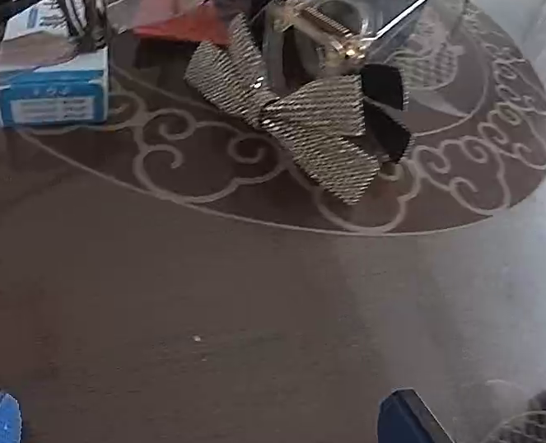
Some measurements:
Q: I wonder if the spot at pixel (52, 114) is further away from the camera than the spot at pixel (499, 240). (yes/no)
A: No.
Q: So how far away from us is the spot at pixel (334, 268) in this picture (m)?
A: Close to 0.170 m.
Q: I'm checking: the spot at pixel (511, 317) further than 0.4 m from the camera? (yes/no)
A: No.
